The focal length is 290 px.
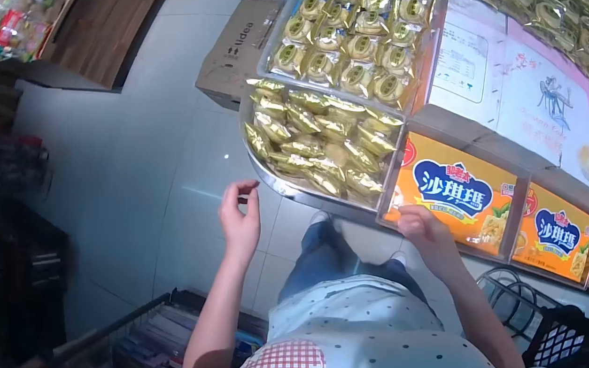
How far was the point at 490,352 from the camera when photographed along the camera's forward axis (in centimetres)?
27.8

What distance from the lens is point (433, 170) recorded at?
19.42 inches

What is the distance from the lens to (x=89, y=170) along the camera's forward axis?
1.439m

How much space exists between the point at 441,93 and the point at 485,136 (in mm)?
121

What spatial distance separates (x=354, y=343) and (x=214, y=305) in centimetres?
23.3

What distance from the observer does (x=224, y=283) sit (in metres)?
0.388

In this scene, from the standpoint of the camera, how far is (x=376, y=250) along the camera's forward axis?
4.374ft

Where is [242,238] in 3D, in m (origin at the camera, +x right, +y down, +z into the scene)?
(-0.074, 0.075, 0.399)

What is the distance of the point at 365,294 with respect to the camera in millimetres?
354

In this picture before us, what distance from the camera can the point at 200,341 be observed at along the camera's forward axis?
357mm

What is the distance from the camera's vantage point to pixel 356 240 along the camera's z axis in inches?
53.56

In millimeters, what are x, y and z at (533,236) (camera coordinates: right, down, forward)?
(508, 97, 458)

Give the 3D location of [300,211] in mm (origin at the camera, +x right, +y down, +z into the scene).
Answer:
(38, 171, 1778)

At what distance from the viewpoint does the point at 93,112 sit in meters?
1.413
